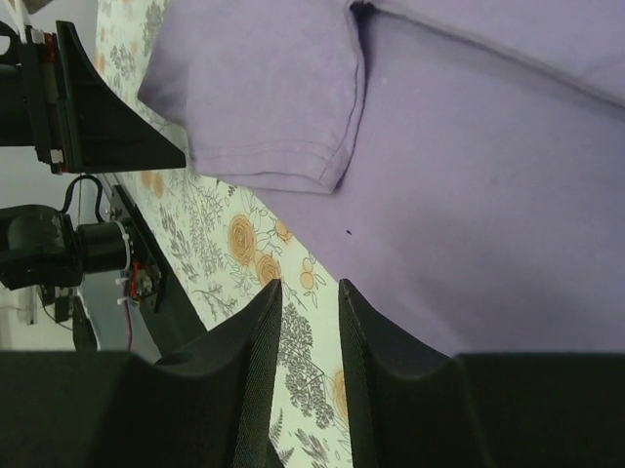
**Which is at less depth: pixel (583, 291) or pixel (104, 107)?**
pixel (583, 291)

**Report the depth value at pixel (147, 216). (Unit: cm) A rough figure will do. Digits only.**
45

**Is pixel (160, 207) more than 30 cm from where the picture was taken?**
yes

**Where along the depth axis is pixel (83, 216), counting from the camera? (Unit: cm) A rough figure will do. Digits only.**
72

